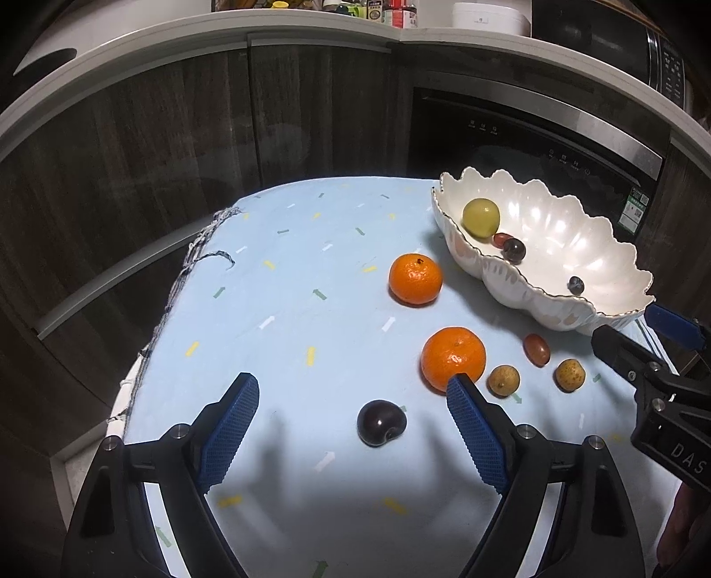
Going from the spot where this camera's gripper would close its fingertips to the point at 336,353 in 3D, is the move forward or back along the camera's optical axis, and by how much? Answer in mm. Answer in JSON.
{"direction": "forward", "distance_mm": 64}

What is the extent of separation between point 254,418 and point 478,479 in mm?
146

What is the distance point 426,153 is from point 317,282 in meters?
0.558

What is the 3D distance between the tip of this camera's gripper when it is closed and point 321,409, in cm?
5.0

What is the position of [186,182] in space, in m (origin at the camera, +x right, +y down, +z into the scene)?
(-0.288, -0.212, 0.385)

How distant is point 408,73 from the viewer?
1.605 feet

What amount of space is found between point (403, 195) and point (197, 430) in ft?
1.327

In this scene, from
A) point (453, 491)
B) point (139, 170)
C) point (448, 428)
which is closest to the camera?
point (453, 491)

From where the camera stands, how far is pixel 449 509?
0.115 meters

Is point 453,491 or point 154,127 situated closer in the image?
point 453,491

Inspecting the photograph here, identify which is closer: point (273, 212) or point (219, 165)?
point (273, 212)

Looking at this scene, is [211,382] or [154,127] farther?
[154,127]

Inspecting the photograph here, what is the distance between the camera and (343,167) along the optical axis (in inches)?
23.67

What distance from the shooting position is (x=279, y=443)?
14.6 cm

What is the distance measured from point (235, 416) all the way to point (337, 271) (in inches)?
7.54

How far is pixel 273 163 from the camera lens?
0.481m

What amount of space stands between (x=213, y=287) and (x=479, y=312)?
0.248 m

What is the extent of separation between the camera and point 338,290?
0.791ft

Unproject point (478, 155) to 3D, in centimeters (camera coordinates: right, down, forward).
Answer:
(29.2, -33.2, 50.0)

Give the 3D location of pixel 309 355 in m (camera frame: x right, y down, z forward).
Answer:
(-0.029, 0.038, 0.193)

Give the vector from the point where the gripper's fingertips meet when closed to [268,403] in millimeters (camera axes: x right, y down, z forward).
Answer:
(-53, 32, 34)

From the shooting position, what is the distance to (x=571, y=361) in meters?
0.159

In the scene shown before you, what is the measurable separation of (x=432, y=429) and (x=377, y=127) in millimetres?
678

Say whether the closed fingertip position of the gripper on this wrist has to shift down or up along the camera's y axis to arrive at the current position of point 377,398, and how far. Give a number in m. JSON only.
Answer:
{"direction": "down", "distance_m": 0.028}

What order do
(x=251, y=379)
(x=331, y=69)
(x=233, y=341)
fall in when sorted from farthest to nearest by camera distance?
(x=331, y=69), (x=233, y=341), (x=251, y=379)

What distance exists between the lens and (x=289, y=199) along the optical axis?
0.376m

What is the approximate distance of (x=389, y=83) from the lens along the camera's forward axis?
0.511 metres
